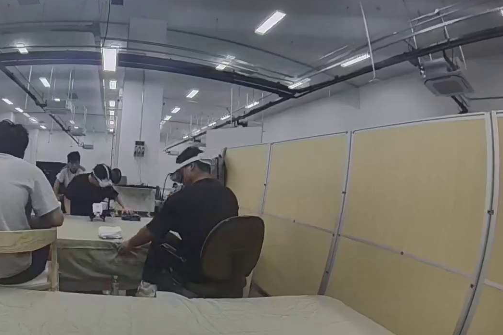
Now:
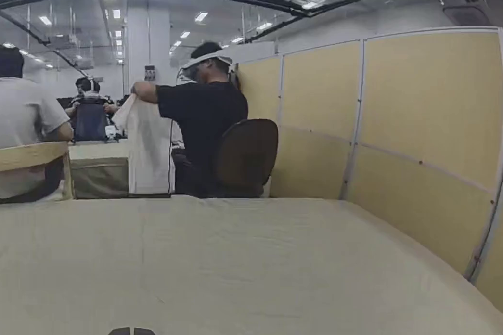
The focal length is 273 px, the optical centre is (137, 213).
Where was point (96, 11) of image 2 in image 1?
[94, 80]
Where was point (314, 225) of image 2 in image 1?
[296, 328]
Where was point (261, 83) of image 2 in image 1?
[248, 170]
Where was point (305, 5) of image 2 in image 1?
[292, 86]
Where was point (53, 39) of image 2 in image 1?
[50, 102]
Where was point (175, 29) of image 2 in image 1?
[167, 105]
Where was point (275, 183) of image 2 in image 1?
[257, 269]
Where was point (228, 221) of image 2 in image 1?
[213, 327]
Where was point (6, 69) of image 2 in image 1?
[6, 144]
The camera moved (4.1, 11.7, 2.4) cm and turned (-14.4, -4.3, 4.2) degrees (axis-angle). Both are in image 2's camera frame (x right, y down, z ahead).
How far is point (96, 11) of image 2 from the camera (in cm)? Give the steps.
Match in image 1: (94, 80)
Lens distortion: too large to triangulate
Estimated depth ≈ 598.8 cm
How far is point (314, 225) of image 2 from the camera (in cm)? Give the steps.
Match in image 1: (296, 328)
Lens distortion: too large to triangulate
Estimated depth ≈ 81.4 cm
